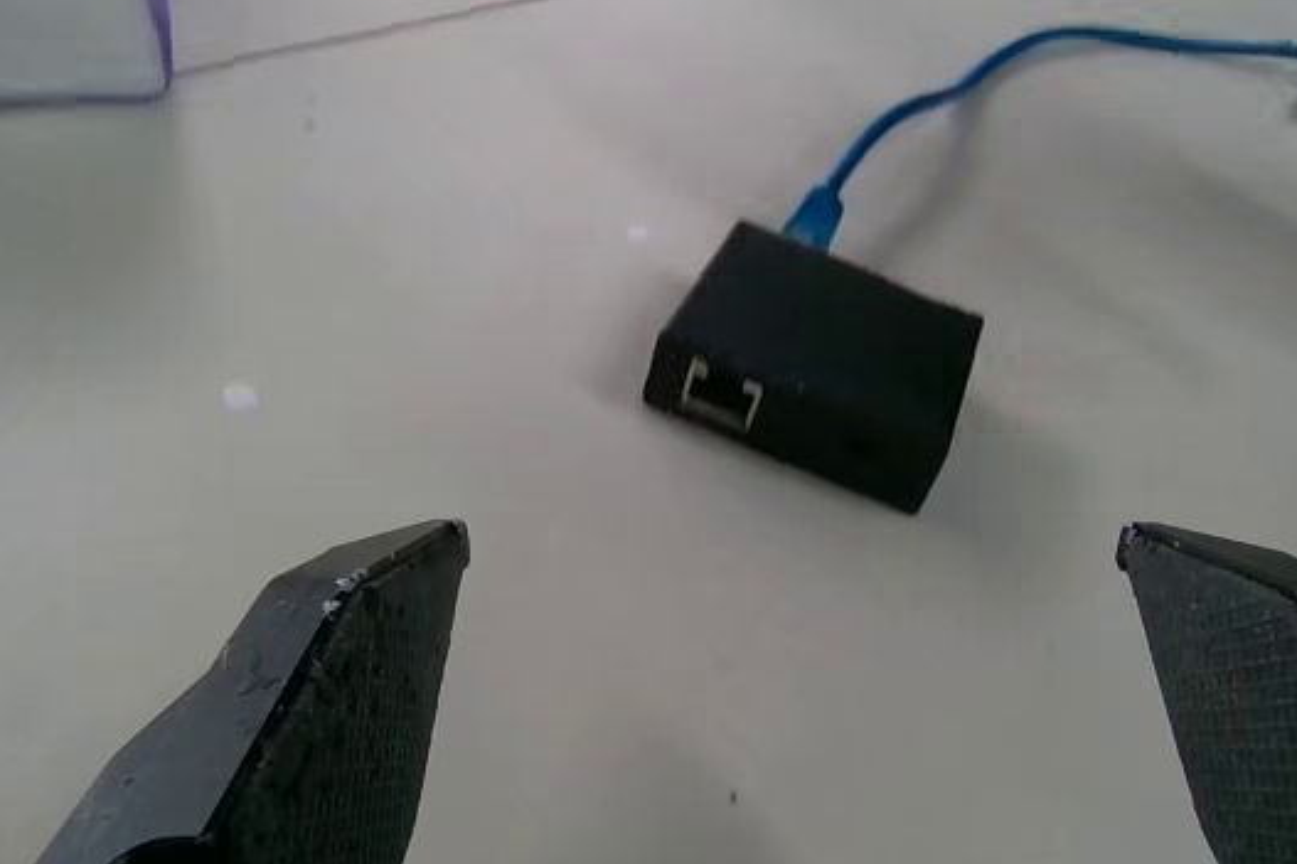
Question: Is the box's width bigger than 100mm? Write 1 for yes and 0 for no.
Answer: 0

